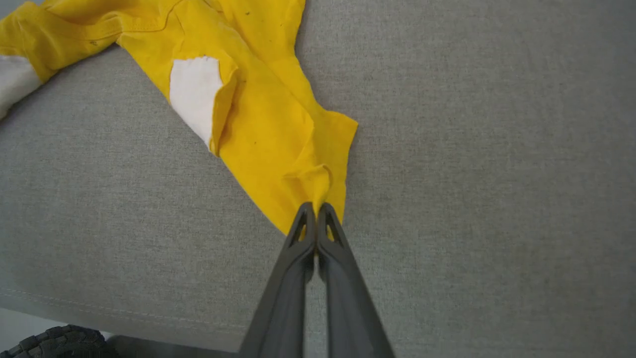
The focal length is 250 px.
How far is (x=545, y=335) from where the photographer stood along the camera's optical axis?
0.437 feet

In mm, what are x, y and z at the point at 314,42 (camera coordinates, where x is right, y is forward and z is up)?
(-2, 187, 104)

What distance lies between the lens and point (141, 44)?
18.7 cm

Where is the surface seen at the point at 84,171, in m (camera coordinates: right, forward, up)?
(-0.179, 0.181, 0.005)

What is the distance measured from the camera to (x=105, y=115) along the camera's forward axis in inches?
7.55

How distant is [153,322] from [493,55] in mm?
301

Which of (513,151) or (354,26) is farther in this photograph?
(354,26)

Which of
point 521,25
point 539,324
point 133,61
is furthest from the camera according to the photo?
point 133,61

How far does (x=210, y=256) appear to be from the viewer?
0.510 ft

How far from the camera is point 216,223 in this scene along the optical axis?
0.522 ft

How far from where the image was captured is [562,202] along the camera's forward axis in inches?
5.49

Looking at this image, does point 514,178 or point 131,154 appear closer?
point 514,178

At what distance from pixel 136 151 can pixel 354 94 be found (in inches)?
6.51

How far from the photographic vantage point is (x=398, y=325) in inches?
5.37

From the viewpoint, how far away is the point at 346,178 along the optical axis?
0.513 ft

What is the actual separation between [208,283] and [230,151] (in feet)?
0.281

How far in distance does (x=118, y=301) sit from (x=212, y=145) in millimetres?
134
